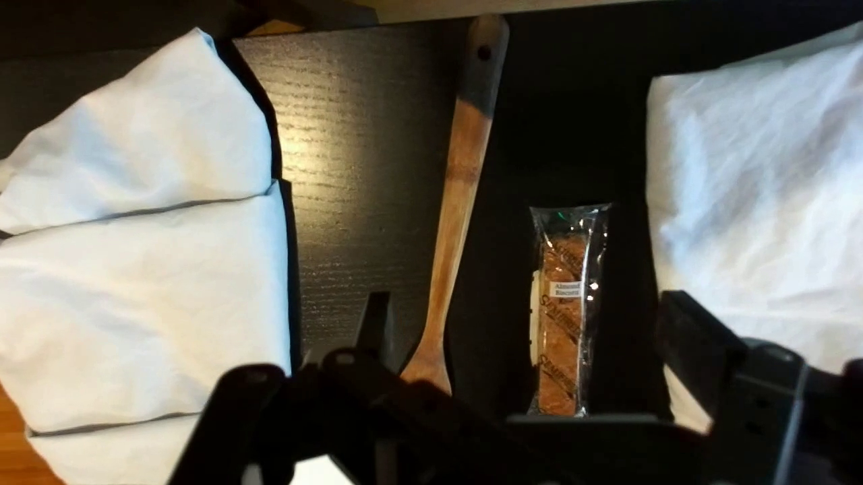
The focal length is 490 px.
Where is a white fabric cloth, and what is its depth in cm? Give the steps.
Position in the image: (157, 143)
Edges: (19, 145), (258, 107)
Size in pixels = sqrt((258 - 19)^2 + (145 - 107)^2) = 242 px
Real size ≈ 12.6 cm
Distance from the camera = focal length * real size / size in pixels = 490 * 12.6 / 242 = 25.5 cm
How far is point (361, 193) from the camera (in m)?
0.306
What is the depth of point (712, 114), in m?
0.263
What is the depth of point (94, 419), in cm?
33.0
